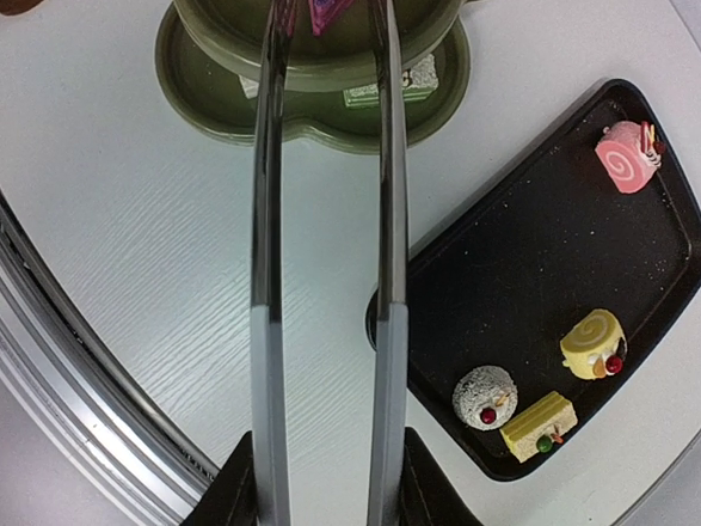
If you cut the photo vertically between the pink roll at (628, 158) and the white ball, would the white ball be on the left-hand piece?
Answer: yes
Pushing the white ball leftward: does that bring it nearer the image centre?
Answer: yes
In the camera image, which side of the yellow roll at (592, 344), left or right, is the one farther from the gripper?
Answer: right
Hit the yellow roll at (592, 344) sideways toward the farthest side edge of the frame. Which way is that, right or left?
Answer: left
